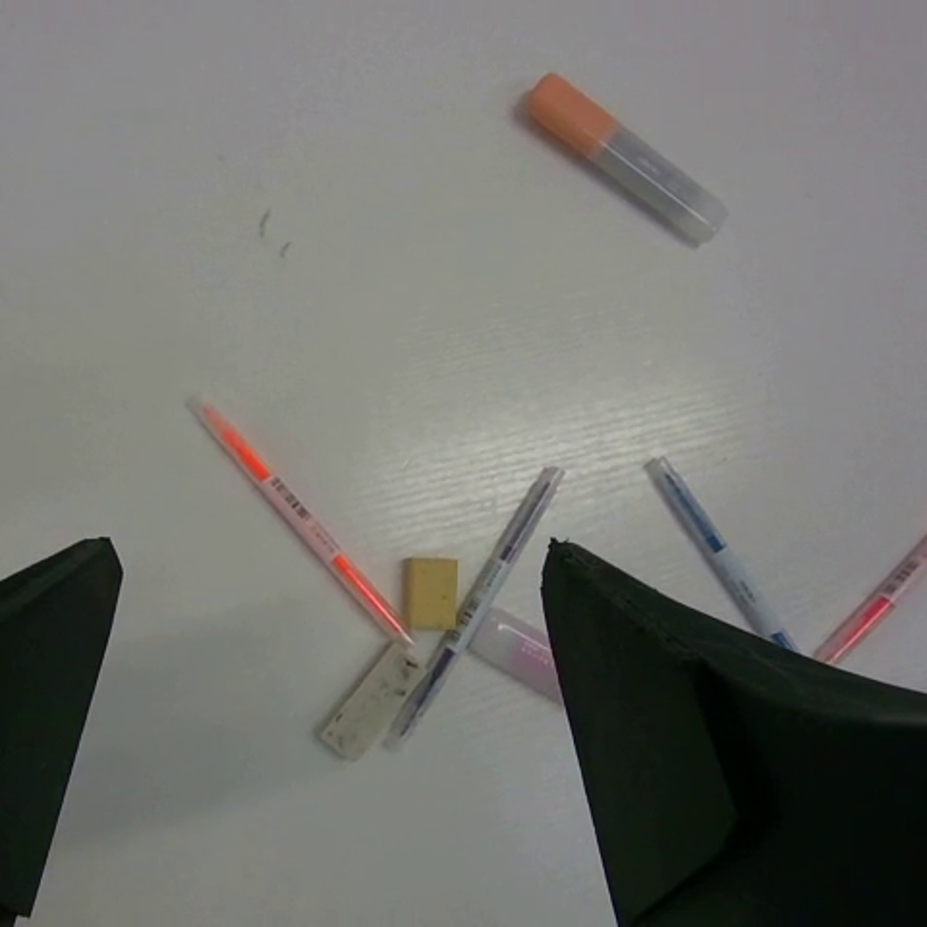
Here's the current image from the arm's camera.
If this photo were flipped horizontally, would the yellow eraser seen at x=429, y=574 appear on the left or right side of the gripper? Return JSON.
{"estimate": "left"}
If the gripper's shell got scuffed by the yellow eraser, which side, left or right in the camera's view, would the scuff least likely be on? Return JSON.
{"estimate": "left"}
